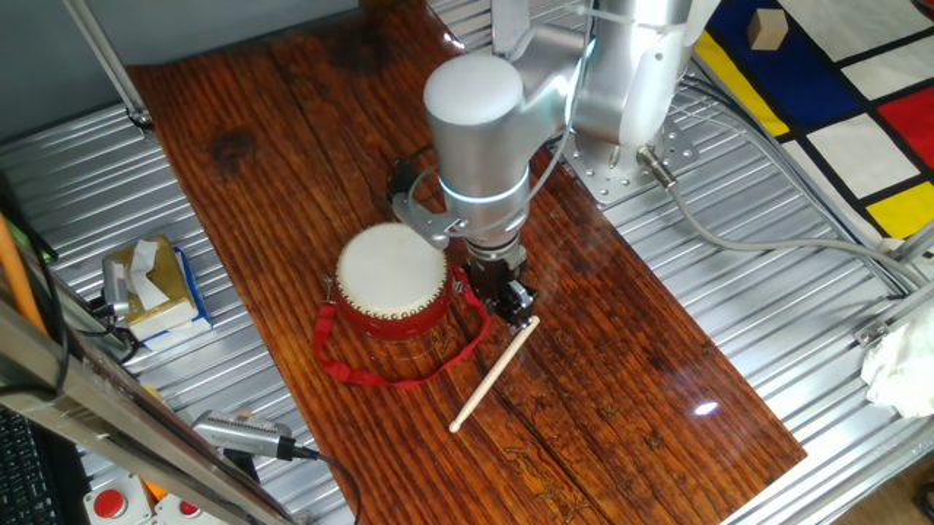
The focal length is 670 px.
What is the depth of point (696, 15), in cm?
90.4
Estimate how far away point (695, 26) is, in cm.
93.6
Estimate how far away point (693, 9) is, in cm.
88.8
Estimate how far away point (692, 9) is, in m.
0.89
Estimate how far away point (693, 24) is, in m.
0.92
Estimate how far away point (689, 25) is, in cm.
92.1
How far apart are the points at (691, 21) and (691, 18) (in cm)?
0.8
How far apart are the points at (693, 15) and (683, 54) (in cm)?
9.6
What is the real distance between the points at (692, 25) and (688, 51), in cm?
7.0
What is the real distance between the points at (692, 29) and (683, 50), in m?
0.04
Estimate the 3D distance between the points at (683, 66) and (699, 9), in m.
0.13
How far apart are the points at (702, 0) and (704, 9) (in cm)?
2.6
